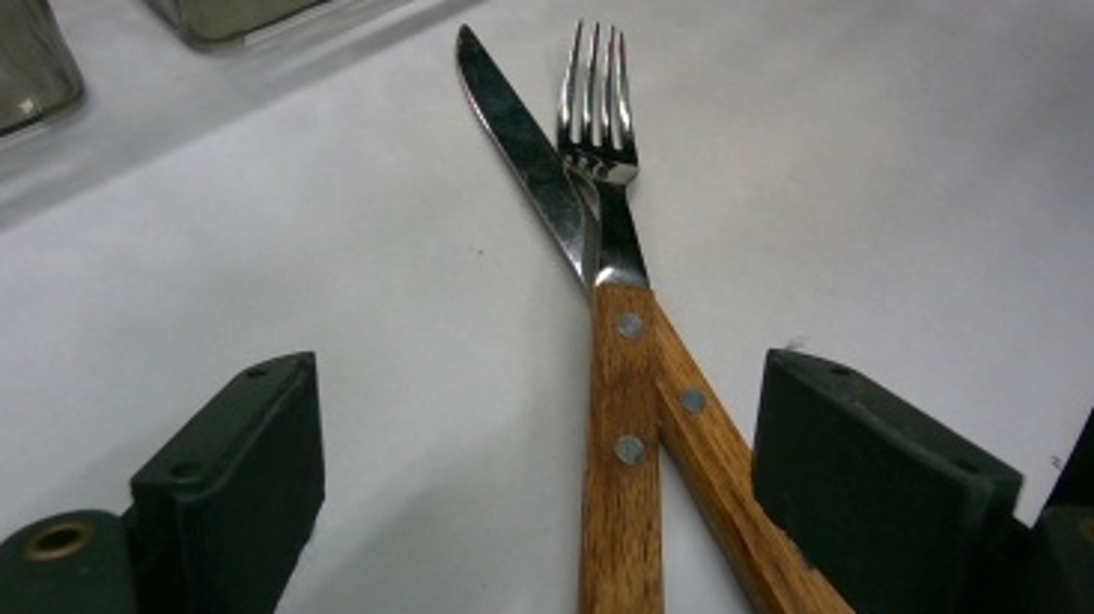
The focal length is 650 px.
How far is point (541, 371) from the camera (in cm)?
15.3
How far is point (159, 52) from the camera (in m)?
0.185
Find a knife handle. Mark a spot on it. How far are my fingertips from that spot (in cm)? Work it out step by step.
Where the fingertips would meet: at (544, 389), depth ≈ 11.4 cm
Knife handle: at (621, 588), depth ≈ 11.8 cm
Ahead = object depth − fingertip depth = 11.8 − 11.4 = 0.4 cm
Right of the fingertips ≈ 1.5 cm
Down from the fingertips ≈ 3.7 cm
Distance = √(ahead² + right² + down²) = √(0.4² + 1.5² + 3.7²) = 4.0 cm
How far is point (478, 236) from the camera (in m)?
0.170
